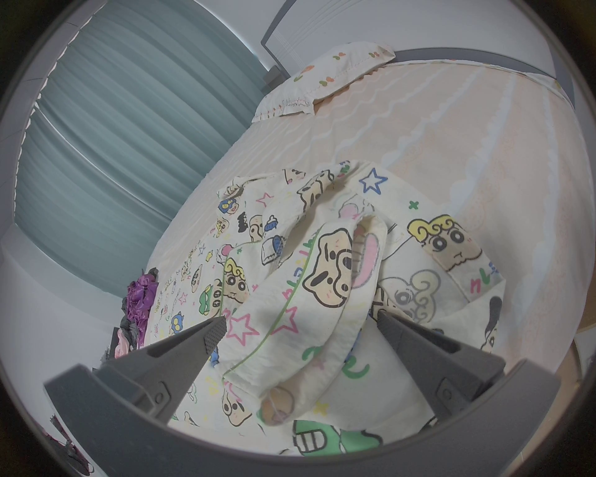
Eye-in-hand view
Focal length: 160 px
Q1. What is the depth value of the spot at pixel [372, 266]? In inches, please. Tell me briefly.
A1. 4 inches.

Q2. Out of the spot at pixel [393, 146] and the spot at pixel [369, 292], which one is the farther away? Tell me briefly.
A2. It's the spot at pixel [393, 146].

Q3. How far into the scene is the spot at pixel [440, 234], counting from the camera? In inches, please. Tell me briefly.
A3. 3 inches from the camera.

